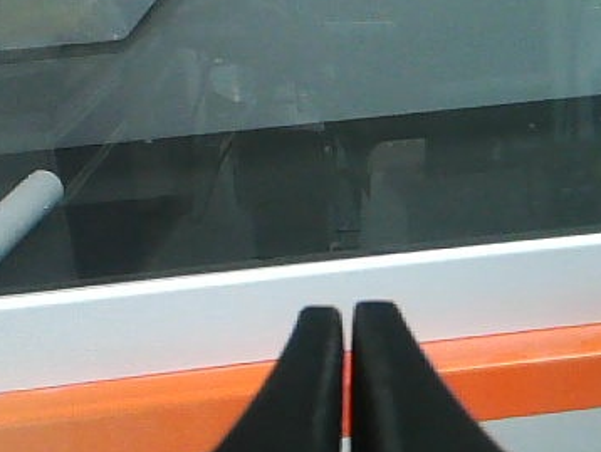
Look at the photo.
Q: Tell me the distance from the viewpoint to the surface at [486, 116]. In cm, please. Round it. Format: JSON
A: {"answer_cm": 99}
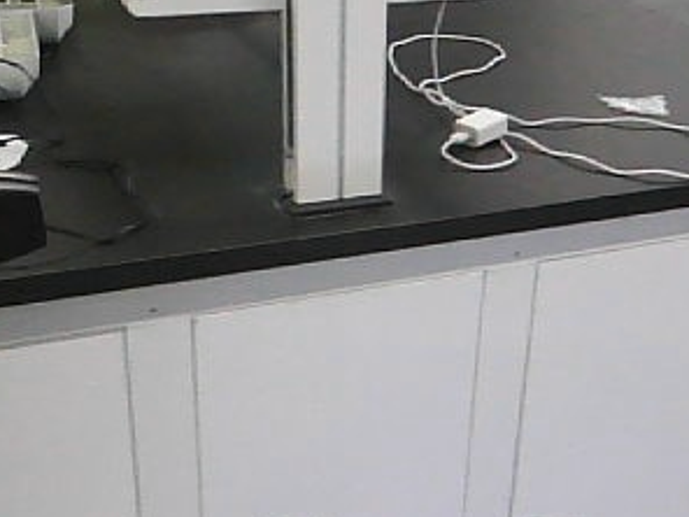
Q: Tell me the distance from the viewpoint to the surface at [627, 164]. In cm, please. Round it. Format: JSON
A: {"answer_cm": 115}
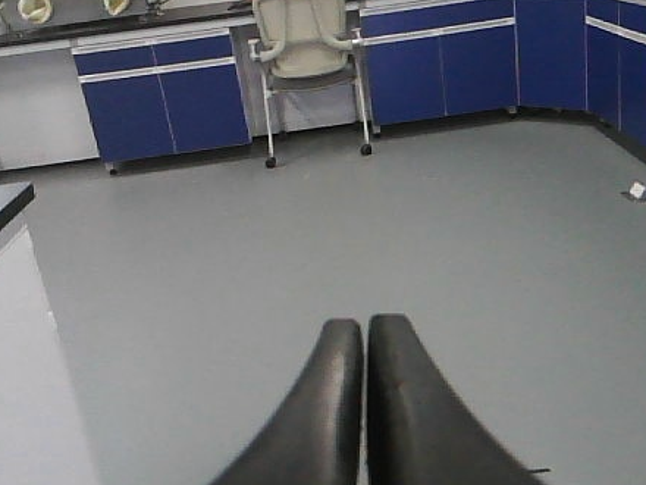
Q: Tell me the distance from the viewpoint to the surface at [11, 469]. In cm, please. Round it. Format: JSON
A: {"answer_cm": 108}
